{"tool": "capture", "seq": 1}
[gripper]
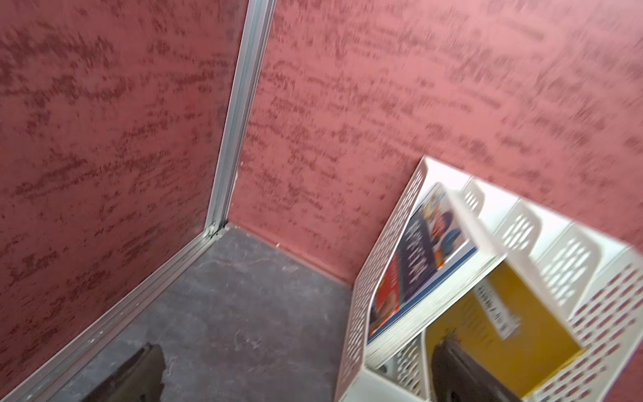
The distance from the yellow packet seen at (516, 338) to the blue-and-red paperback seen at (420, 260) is 12.1 centimetres.
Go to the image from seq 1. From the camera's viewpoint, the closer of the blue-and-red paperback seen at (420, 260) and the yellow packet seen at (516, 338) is the yellow packet.
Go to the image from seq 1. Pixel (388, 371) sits 44.0 centimetres from the camera.
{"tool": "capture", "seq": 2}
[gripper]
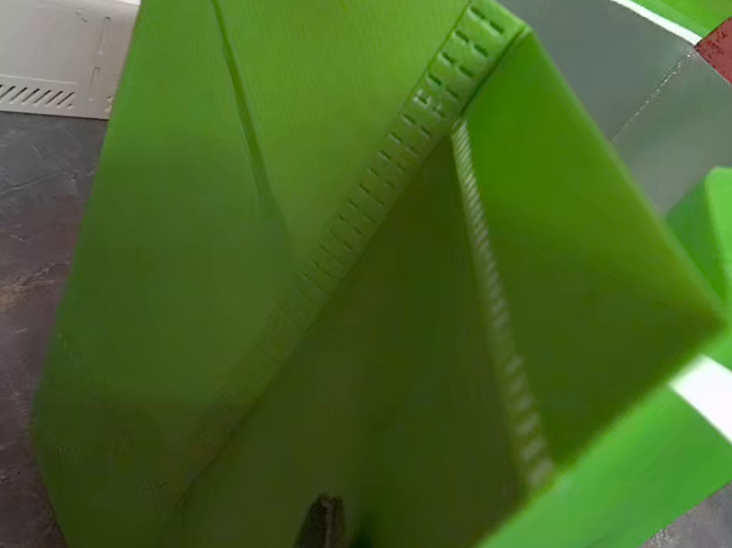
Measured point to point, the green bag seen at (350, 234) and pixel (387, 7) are 4.1 centimetres apart.
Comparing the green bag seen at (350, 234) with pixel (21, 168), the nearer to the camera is the green bag seen at (350, 234).
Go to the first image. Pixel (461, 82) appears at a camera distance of 43.0 centimetres.
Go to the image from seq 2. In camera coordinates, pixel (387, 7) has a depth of 8.9 centimetres.
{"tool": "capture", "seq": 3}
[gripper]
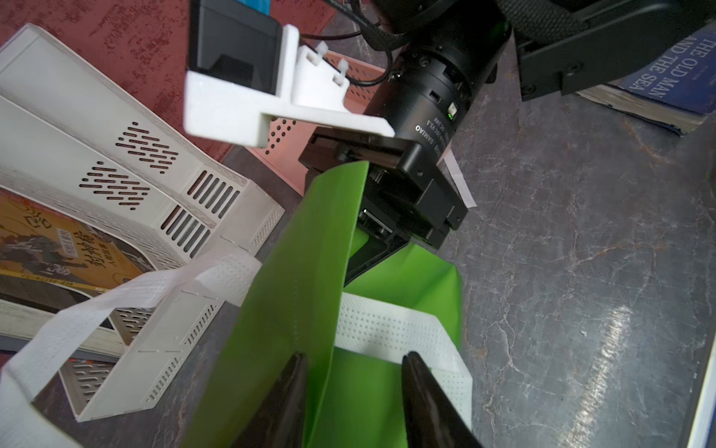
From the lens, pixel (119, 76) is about 39.2 centimetres away.
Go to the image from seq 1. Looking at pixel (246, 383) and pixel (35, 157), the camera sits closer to pixel (35, 157).
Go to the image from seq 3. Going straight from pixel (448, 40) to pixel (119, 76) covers 50.7 centimetres.
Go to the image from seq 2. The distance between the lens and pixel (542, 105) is 7.8 centimetres.
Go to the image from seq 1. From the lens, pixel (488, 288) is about 36.9 centimetres away.
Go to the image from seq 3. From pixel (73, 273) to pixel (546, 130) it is 58.0 centimetres.
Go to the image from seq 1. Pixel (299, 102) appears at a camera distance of 49.5 centimetres.
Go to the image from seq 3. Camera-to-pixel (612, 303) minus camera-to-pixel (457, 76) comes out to 11.2 centimetres.
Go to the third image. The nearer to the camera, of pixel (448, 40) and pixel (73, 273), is pixel (448, 40).
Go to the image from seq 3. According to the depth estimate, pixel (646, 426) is 21.5 centimetres from the camera.
